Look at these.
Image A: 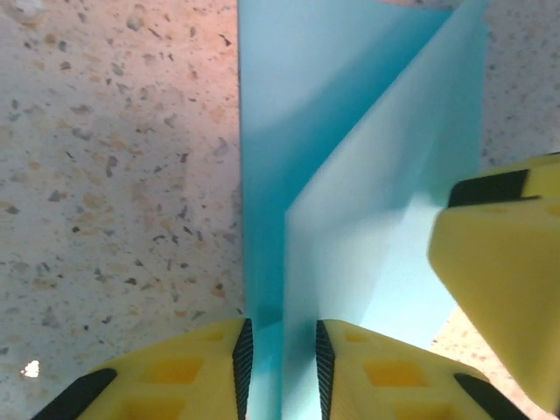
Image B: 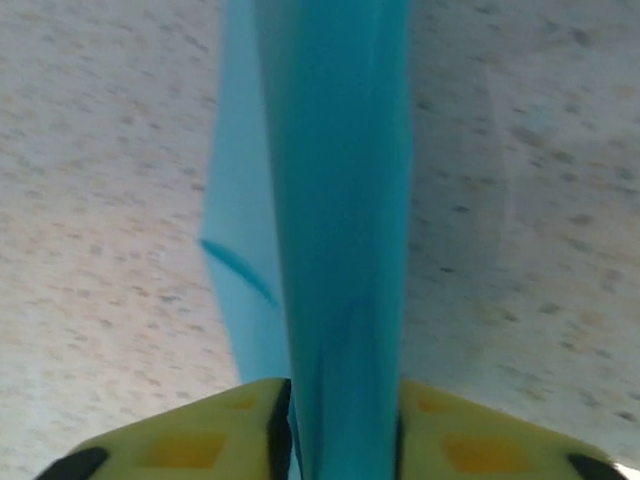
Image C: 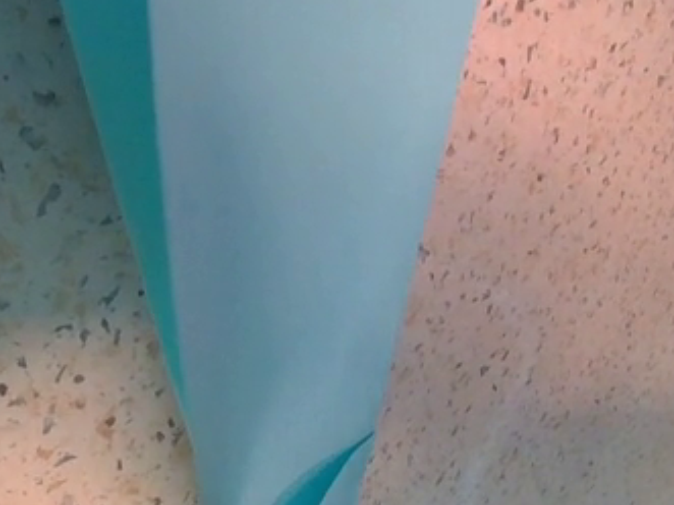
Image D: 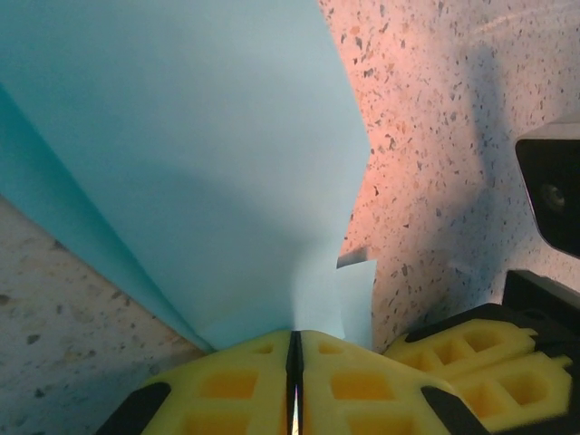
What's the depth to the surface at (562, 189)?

4 inches

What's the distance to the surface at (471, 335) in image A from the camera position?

6 inches

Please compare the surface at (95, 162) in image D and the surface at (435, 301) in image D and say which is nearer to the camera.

The surface at (95, 162) in image D

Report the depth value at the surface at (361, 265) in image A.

4 inches

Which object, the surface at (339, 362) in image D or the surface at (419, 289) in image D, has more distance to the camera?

The surface at (419, 289) in image D

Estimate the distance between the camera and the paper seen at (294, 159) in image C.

5 inches

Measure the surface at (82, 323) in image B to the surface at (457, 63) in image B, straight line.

6 inches

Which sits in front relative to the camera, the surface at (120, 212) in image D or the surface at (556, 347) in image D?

The surface at (120, 212) in image D

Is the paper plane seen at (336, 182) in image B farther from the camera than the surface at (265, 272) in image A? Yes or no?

Yes

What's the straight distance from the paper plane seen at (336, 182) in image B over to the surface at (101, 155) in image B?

4 inches

